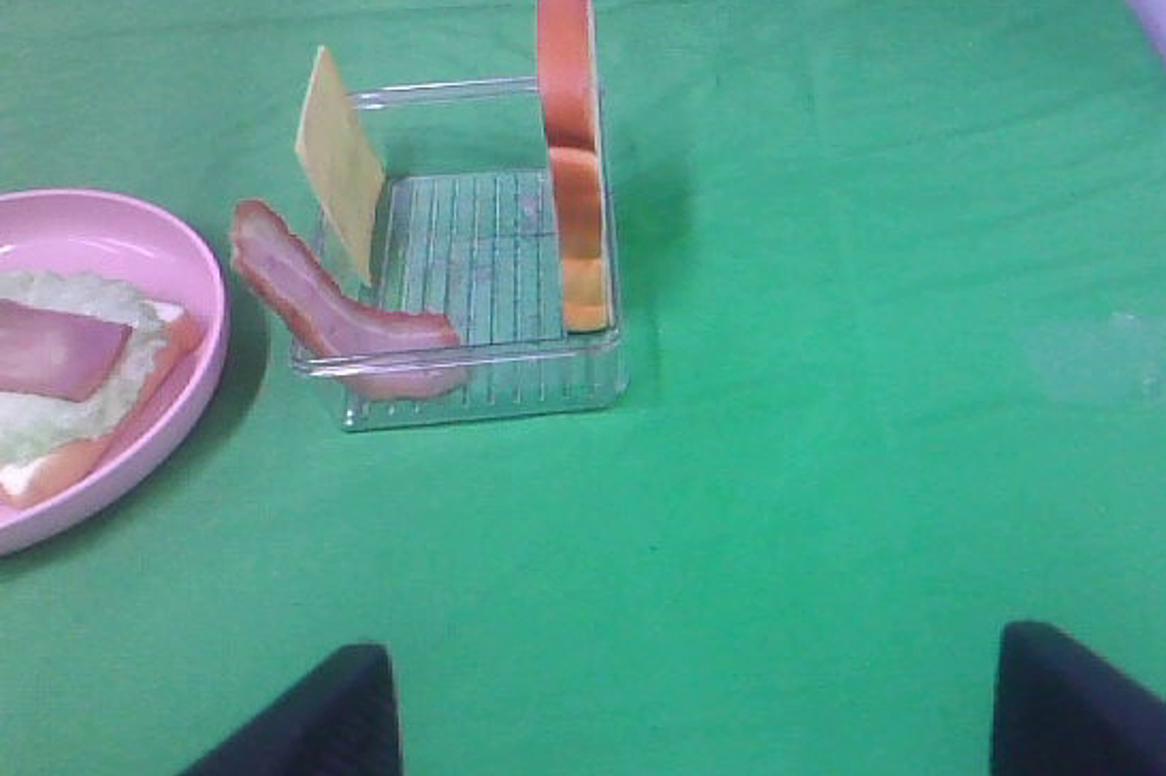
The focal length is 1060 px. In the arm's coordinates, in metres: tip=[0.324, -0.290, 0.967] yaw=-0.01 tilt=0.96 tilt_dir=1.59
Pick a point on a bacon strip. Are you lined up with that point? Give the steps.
Bacon strip: pixel (58, 352)
Where the gripper would land if lowered vertically: below the image
Error right in the image ≈ -0.261 m
Error up in the image ≈ 0.238 m
Image right, in the arm's axes = (cos(yaw), sin(yaw)) = (cos(-0.01), sin(-0.01)) = (1.000, -0.010)
Image up, in the arm's axes = (-sin(yaw), cos(yaw)) = (0.010, 1.000)
Move = error right · image right + error up · image up = -0.261 · (1.000, -0.010) + 0.238 · (0.010, 1.000) = (-0.259, 0.241) m
Target = tip + move = (0.324, -0.290) + (-0.259, 0.241) = (0.065, -0.049) m
Distance to move = √((-0.259)² + 0.241²) = 0.354 m
Lined up (within 0.02 m)? 0.354 ≥ 0.02, so no
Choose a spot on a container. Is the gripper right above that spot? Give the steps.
Container: pixel (465, 235)
Where the gripper would land if lowered vertically: below the image
Error right in the image ≈ -0.110 m
Error up in the image ≈ 0.341 m
Image right, in the arm's axes = (cos(yaw), sin(yaw)) = (cos(-0.01), sin(-0.01)) = (1.000, -0.010)
Image up, in the arm's axes = (-sin(yaw), cos(yaw)) = (0.010, 1.000)
Move = error right · image right + error up · image up = -0.110 · (1.000, -0.010) + 0.341 · (0.010, 1.000) = (-0.107, 0.342) m
Target = tip + move = (0.324, -0.290) + (-0.107, 0.342) = (0.217, 0.052) m
Distance to move = √((-0.107)² + 0.342²) = 0.358 m
Lined up (within 0.02 m)? 0.358 ≥ 0.02, so no
